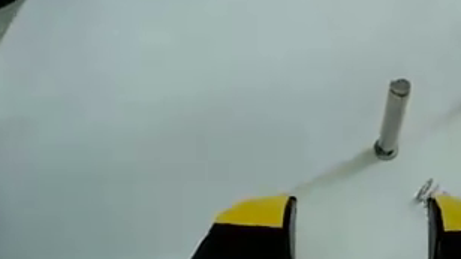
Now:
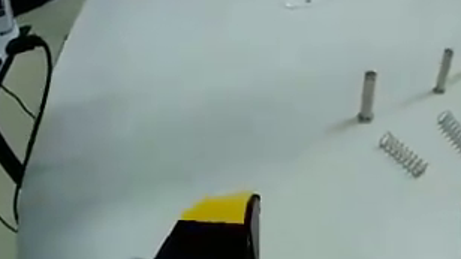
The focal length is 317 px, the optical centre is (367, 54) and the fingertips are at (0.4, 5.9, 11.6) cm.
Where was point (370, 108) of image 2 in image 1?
[395, 137]
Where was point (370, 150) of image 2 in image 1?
[404, 205]
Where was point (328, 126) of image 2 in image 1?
[335, 165]
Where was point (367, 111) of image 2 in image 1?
[390, 141]
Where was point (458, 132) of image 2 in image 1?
out of view
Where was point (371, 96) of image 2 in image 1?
[399, 121]
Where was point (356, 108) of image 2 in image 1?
[373, 134]
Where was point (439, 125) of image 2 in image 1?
out of view
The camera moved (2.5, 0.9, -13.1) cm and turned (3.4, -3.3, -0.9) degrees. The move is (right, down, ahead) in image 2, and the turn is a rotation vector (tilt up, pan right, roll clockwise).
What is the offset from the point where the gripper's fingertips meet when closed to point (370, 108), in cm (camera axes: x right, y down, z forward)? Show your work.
Same point in image 1: (395, 137)
Lens distortion: small
Corrected for the turn = (395, 137) rotated by (-3.4, 3.3, 0.9) degrees = (413, 159)
Shift in y = 159 - 108 = 51 px
Pixels from centre = 159 - 54 = 105 px
Depth = (focal length × move down - pixels from centre × move ahead) / shift = (317 × 0.9 - 105 × (-13.1)) / 51 = (285.3 - (-1375.5)) / 51 = 1660.8 / 51 = 32.6 cm
Right of the camera = (x - centre x) × depth / focal length = (370 - 367) × 32.6 / 317 = 0.3 cm
Down from the camera = (y - centre y) × depth / focal length = (108 - 54) × 32.6 / 317 = 5.6 cm
From the fingertips = (right, down, depth) - fingertips = (0.3, 5.6, 32.6) - (0.4, 5.9, 11.6) = (-0.1, -0.3, 21.0) cm
Between the fingers? no
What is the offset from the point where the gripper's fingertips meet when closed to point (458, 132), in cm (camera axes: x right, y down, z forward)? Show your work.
Same point in image 1: out of view, so can't triangulate
Depth by eye ≈ 31.9 cm
Right of the camera ≈ 9.6 cm
Down from the camera ≈ 8.3 cm
From the fingertips = (right, down, depth) - fingertips = (9.6, 8.3, 31.9) - (0.4, 5.9, 11.6) = (9.2, 2.4, 20.3) cm
Between the fingers? no
